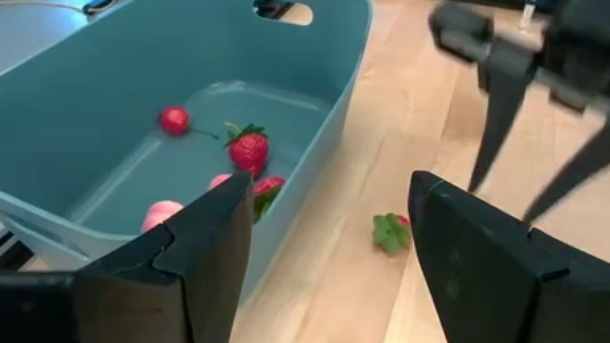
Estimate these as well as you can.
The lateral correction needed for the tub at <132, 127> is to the left.
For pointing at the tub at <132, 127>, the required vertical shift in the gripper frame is down.
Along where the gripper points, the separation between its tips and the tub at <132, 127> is 242 mm.
